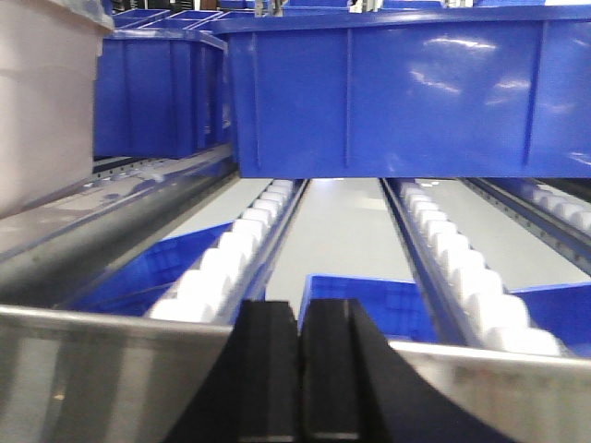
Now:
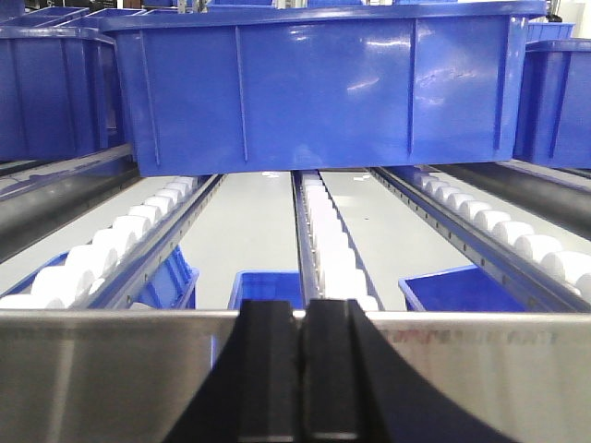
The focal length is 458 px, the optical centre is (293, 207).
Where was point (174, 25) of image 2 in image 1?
[285, 27]
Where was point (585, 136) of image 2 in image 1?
out of view
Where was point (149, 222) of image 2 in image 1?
[264, 227]
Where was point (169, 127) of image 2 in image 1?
[272, 130]
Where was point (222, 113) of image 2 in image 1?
[326, 117]
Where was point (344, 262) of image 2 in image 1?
[490, 286]
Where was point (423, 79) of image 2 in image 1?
[547, 86]
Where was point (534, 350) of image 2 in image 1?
out of view
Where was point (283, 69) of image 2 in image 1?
[394, 73]
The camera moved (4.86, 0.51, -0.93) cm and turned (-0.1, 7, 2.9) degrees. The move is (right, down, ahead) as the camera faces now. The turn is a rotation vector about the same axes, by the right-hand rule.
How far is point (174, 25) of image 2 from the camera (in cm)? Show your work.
Same point in image 1: (285, 27)
Lens distortion: small
With the camera's turn undone = (285, 27) rotated by (0.1, -7, -2.9) degrees = (219, 26)
Parallax in x = 219 - 174 = 45 px
Pixels from centre = 219 - 293 = -74 px
Depth = (focal length * move right - pixels from centre * move ahead) / parallax = (458 * 4.86 - (-74) * (-0.93)) / 45 = (2225.88 - 68.82) / 45 = 2157.06 / 45 = 47.9 cm
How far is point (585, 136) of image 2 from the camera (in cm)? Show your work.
Same point in image 1: out of view, so can't triangulate
Estimated depth ~ 64.9 cm
